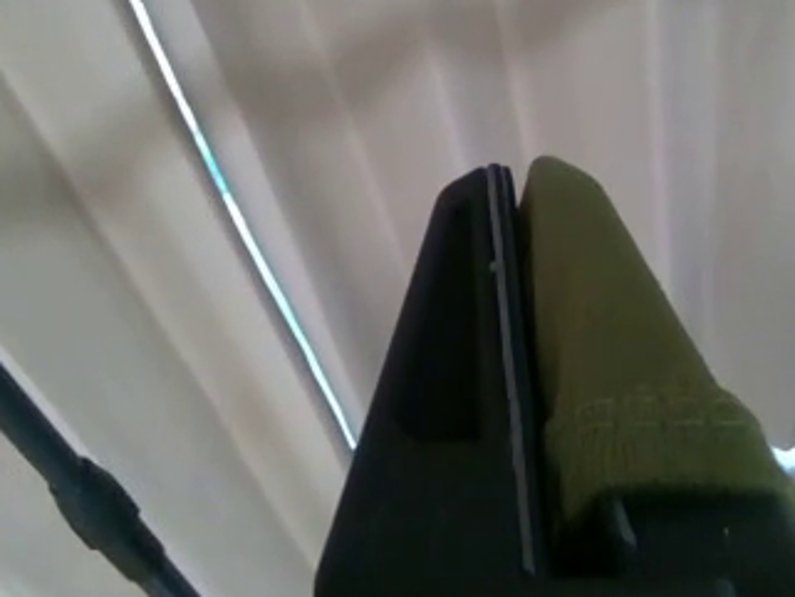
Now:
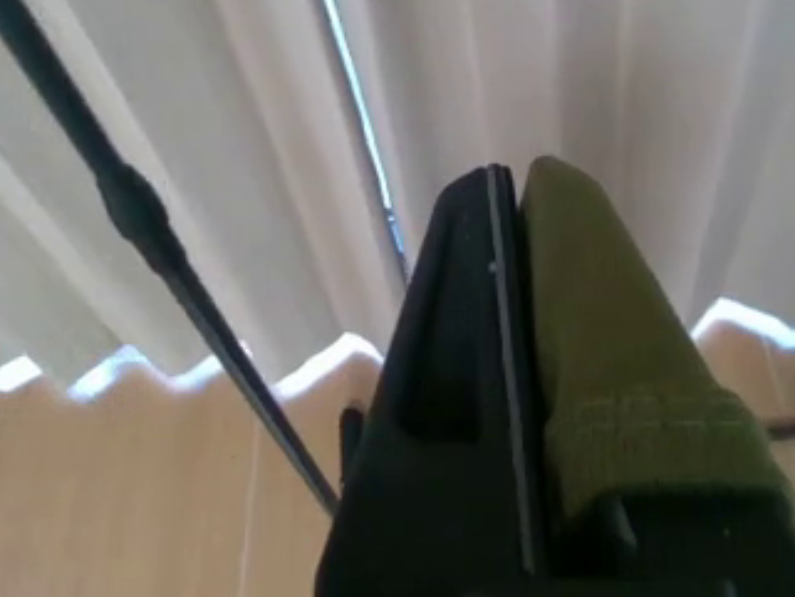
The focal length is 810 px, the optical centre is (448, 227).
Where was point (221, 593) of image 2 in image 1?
out of view
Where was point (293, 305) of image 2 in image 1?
[268, 586]
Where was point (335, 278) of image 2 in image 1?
[311, 540]
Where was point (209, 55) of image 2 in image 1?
[132, 332]
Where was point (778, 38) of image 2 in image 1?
[684, 164]
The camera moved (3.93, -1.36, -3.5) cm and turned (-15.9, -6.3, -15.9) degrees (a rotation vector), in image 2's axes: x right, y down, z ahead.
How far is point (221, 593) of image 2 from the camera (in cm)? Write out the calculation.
Match in image 1: out of view, so can't triangulate
Depth ≈ 113.5 cm
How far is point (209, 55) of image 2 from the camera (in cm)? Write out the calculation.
Match in image 1: (132, 332)
Lens distortion: small
Without the rotation = (132, 332) rotated by (15.9, 6.3, 15.9) degrees = (241, 31)
Parallax in x = 241 - 209 = 32 px
Pixels from centre = 241 - 448 = -207 px
Depth = (focal length × move right - pixels from centre × move ahead) / parallax = (810 × 3.93 - (-207) × (-3.5)) / 32 = (3183.3 - 724.5) / 32 = 2458.8 / 32 = 76.8 cm
